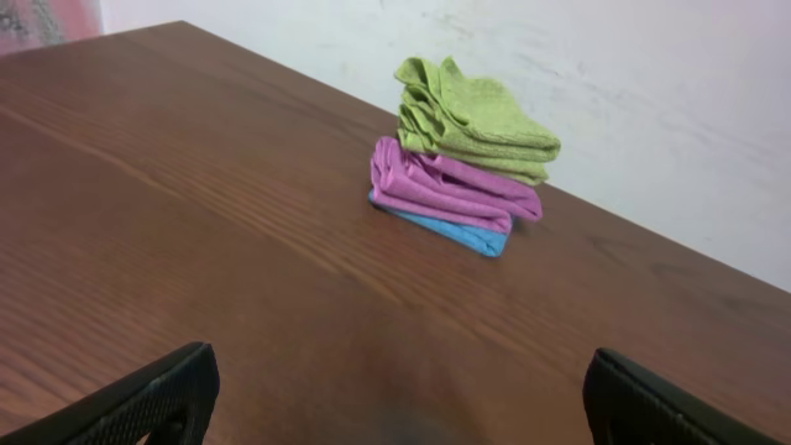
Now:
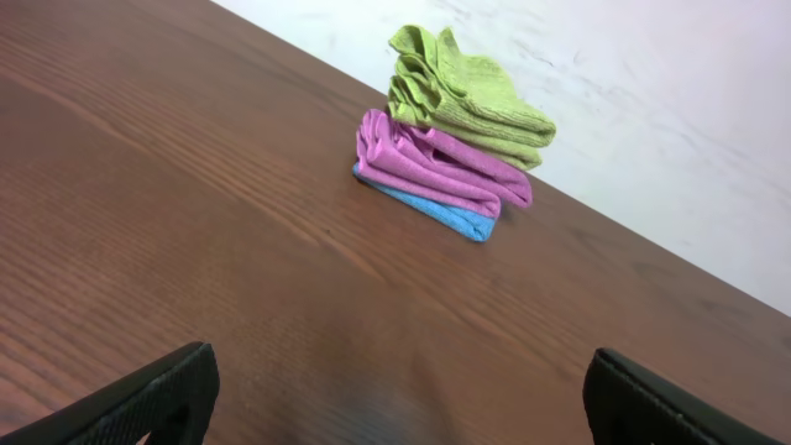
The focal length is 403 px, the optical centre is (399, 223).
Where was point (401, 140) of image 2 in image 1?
[411, 166]
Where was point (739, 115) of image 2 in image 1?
[752, 110]
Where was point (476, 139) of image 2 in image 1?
[482, 161]
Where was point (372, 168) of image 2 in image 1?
[386, 195]
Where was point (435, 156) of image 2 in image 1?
[444, 179]
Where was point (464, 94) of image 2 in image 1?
[466, 122]
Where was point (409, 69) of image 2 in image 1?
[415, 99]
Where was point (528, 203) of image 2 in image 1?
[538, 216]
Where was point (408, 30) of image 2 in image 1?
[411, 62]
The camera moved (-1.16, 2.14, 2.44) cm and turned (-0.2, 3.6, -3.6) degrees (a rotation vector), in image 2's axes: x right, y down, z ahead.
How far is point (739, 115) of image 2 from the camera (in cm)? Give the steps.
Match in image 1: (752, 110)
Lens distortion: small
With the camera's turn undone = (752, 110) rotated by (0.2, -3.6, 3.6) degrees = (716, 135)
Shift in x = 716 − 739 = -23 px
Pixels from centre = 716 − 399 = 317 px
Depth = (focal length × move right − pixels from centre × move ahead) ÷ shift = (403 × (-1.16) − 317 × 2.44) ÷ (-23) = (-467.48 − 773.48) ÷ (-23) = -1240.96 ÷ (-23) = 54.0 cm
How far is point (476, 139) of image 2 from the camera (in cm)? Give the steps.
Match in image 1: (482, 161)
Lens distortion: small
With the camera's turn undone = (482, 161) rotated by (0.2, -3.6, 3.6) degrees = (460, 165)
Shift in y = 165 − 139 = 26 px
Pixels from centre = 165 − 223 = -58 px
Depth = (focal length × move down − pixels from centre × move ahead) ÷ shift = (403 × 2.14 − (-58) × 2.44) ÷ 26 = (862.42 − (-141.52)) ÷ 26 = 1003.94 ÷ 26 = 38.6 cm
